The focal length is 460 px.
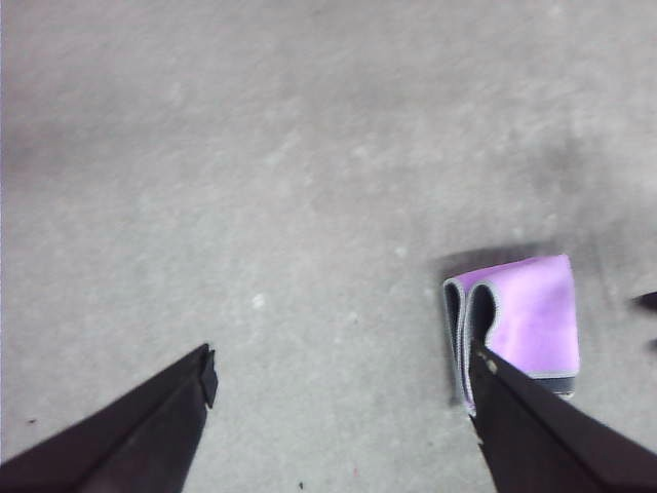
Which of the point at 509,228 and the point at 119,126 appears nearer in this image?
the point at 119,126

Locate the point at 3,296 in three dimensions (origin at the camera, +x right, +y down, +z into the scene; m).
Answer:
(-0.203, 0.030, 0.281)

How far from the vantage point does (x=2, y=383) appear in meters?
0.278

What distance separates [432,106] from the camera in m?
0.412

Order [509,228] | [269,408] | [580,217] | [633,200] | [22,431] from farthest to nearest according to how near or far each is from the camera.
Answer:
[633,200]
[580,217]
[509,228]
[269,408]
[22,431]

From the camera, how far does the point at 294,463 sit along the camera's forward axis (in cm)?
34.4

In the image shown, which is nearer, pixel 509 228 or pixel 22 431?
pixel 22 431

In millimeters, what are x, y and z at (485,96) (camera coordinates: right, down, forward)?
(133, -139, 435)

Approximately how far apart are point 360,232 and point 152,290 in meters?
0.161

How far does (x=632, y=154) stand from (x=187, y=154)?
0.463 metres

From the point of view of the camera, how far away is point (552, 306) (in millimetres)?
417

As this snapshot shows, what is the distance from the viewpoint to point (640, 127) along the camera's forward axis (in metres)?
0.518

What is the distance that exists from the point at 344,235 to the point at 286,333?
88 mm

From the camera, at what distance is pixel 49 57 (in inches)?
11.74

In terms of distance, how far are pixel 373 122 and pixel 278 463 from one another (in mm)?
274

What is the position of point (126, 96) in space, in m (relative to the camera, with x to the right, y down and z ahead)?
(-0.144, -0.101, 0.315)

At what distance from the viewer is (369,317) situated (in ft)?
1.234

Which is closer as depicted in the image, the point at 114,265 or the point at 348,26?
the point at 114,265

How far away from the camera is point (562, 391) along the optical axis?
0.419m

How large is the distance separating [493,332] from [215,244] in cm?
22.9

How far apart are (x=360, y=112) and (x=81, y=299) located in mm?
246

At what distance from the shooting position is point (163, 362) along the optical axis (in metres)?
0.314

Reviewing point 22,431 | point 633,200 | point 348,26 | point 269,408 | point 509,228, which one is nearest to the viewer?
point 22,431
